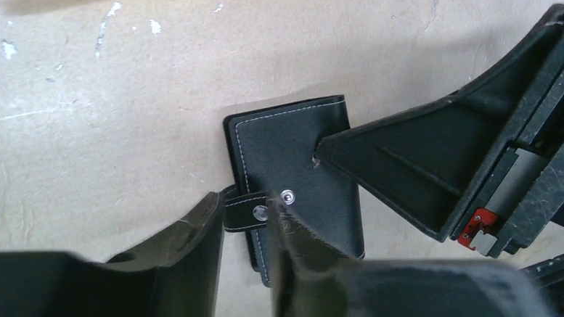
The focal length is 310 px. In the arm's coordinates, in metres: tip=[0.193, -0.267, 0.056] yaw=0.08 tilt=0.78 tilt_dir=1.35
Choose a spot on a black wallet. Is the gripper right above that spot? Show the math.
Black wallet: at (274, 135)
Going straight down, the gripper lands at: (243, 197)
Gap right in the picture ~ 0.025 m
Gap up in the picture ~ 0.028 m
Picture right, in the arm's axes = (cos(yaw), sin(yaw)) = (cos(0.08), sin(0.08)) = (0.997, 0.080)
Picture up, in the arm's axes = (-sin(yaw), cos(yaw)) = (-0.080, 0.997)
Move = gap right * picture right + gap up * picture up = 0.025 * (0.997, 0.080) + 0.028 * (-0.080, 0.997) = (0.023, 0.030) m
New position = tip + move = (0.193, -0.267) + (0.023, 0.030) = (0.216, -0.237) m
Length of the move = sqrt(0.023**2 + 0.030**2) = 0.038 m
Lined up (within 0.02 m)? 0.038 >= 0.02, so no
